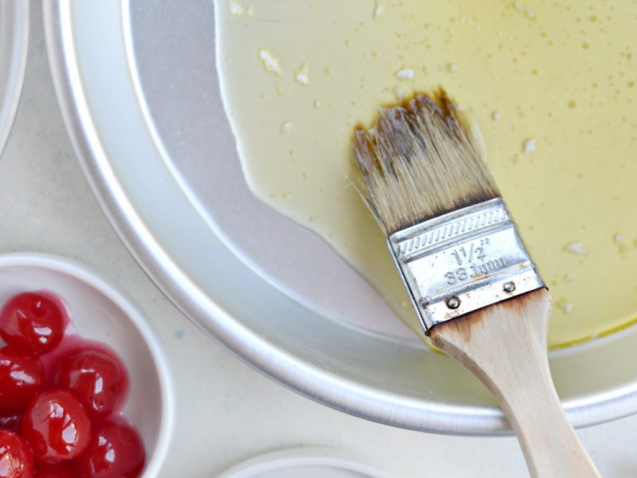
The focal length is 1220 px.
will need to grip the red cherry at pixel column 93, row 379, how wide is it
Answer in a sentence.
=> The estimated width of the red cherry at pixel column 93, row 379 is 2.0 cm.
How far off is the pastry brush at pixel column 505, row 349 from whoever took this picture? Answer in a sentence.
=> Judging by eye, the pastry brush at pixel column 505, row 349 is 36.3 cm from the camera.
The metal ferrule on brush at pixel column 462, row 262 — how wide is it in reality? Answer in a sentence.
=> The true width of the metal ferrule on brush at pixel column 462, row 262 is 3.9 cm.
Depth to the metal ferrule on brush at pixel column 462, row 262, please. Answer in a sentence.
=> The range from the camera to the metal ferrule on brush at pixel column 462, row 262 is 37.1 cm.
